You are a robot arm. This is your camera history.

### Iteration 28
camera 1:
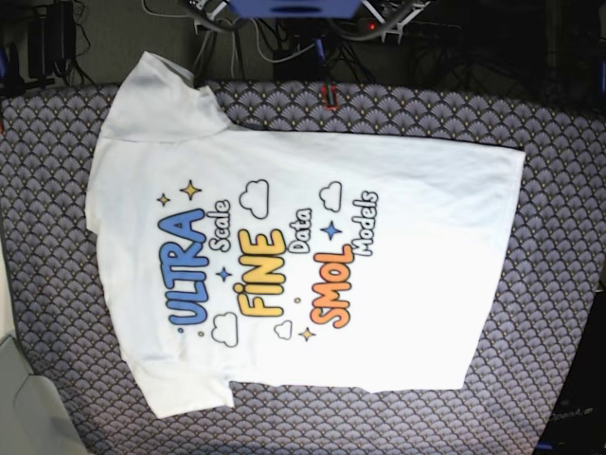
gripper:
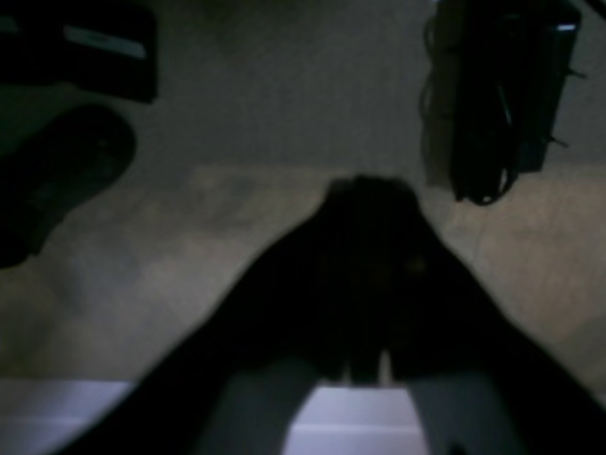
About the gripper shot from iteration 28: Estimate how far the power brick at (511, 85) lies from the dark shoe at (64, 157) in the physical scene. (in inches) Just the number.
24.0

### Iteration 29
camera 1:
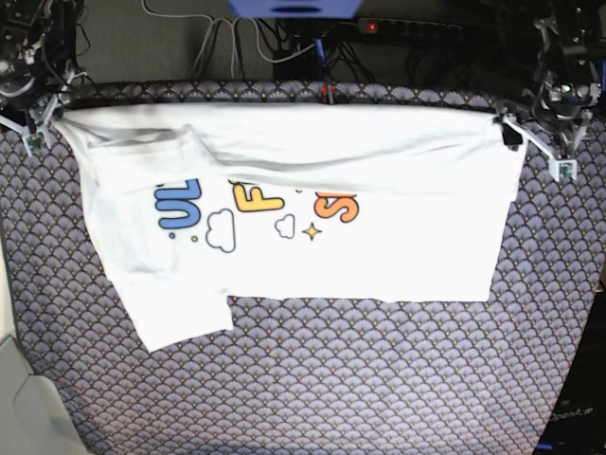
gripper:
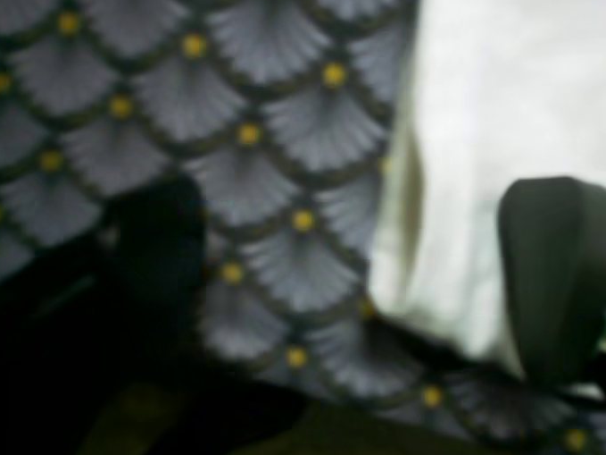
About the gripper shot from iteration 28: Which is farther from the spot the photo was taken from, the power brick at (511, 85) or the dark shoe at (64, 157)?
dark shoe
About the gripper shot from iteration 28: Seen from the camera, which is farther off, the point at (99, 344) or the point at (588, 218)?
point at (99, 344)
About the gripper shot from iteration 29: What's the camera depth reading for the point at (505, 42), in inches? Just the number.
4.6
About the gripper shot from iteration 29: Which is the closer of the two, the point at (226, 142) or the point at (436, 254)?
point at (436, 254)
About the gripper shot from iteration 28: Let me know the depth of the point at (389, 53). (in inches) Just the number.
24.6
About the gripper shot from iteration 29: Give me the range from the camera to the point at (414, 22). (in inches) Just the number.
4.7
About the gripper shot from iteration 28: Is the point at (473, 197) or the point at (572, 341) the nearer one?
point at (473, 197)
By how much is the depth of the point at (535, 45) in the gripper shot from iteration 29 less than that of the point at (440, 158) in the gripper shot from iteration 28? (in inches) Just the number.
23.6
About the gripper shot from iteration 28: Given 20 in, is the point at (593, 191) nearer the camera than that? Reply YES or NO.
NO
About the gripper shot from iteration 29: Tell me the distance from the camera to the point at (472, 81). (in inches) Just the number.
4.7
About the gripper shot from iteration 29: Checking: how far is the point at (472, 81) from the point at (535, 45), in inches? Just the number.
0.7
